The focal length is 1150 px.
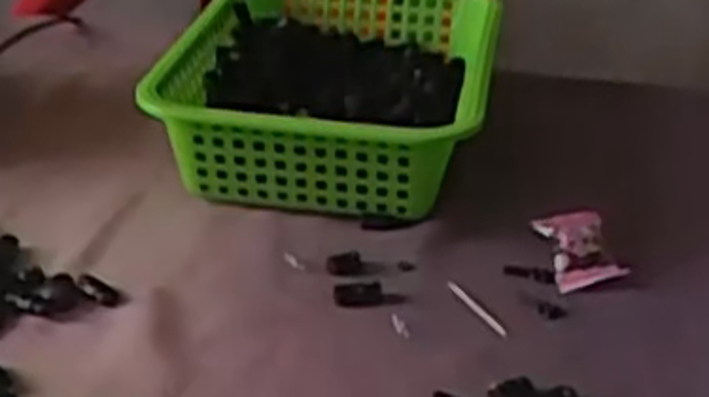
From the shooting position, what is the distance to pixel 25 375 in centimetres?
58.6

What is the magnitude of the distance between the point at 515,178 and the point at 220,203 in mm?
232

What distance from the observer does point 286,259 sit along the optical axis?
0.706m

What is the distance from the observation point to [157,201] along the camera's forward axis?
745mm

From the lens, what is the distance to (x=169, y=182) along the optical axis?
74.8 cm

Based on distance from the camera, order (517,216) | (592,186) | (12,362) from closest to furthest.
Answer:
(12,362), (517,216), (592,186)

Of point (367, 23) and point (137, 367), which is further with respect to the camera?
point (367, 23)

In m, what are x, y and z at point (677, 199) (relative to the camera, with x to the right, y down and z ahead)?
(0.272, 0.001, 0.979)

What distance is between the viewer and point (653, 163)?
96.2 centimetres

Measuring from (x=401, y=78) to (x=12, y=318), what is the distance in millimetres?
371

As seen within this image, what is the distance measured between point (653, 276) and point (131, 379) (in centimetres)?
32.8

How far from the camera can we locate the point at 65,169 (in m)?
0.749

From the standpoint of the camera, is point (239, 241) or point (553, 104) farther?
point (553, 104)

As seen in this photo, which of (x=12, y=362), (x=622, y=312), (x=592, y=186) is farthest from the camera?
(x=592, y=186)

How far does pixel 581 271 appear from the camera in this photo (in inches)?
27.79

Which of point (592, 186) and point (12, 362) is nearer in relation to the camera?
point (12, 362)

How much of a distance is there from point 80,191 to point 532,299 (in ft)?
0.990

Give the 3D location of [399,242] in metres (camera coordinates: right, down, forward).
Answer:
(0.029, 0.028, 0.724)

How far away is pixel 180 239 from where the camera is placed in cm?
73.8

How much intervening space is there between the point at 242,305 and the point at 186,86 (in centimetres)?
18.7

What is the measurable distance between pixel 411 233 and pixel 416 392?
164 millimetres

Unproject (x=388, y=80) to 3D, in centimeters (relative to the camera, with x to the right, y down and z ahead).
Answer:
(2.6, -9.0, 89.1)

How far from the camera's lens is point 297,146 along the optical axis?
72.1cm
